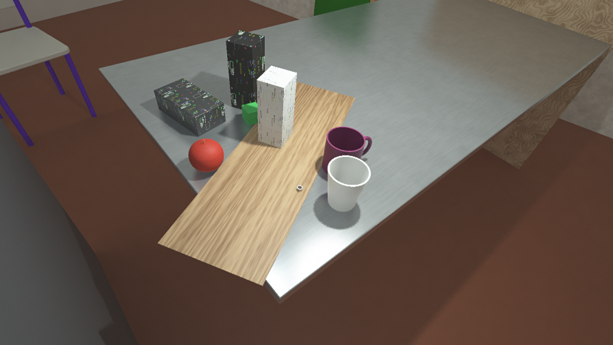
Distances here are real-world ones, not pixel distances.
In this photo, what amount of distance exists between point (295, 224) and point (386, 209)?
210 millimetres

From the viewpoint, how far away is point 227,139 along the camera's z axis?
862mm

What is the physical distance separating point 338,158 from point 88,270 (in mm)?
887

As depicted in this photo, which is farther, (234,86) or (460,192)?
(460,192)

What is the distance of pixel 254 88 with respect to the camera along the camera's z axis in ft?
2.956

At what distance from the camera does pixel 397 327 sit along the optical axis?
4.541 feet

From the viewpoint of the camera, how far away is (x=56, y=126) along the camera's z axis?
2057 millimetres

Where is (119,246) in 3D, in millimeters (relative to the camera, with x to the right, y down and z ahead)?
(-865, 343, 1530)

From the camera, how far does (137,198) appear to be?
1728 millimetres

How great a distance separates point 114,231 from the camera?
158.2 centimetres

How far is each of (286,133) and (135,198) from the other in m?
1.241

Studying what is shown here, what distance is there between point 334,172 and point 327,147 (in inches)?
2.70

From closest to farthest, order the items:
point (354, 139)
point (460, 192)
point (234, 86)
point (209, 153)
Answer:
1. point (209, 153)
2. point (354, 139)
3. point (234, 86)
4. point (460, 192)

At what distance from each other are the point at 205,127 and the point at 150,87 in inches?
10.99

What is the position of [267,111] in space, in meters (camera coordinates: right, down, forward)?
(-0.092, -0.145, 0.786)

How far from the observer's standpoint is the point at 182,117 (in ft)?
2.813

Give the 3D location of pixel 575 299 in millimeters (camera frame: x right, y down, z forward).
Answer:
(1254, 593, 1545)

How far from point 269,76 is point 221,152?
0.206 m

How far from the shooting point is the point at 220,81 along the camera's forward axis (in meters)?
1.050

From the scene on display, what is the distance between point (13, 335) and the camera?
334mm

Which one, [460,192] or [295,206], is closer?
[295,206]

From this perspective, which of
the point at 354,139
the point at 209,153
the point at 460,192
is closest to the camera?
the point at 209,153

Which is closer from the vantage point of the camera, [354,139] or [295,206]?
[295,206]
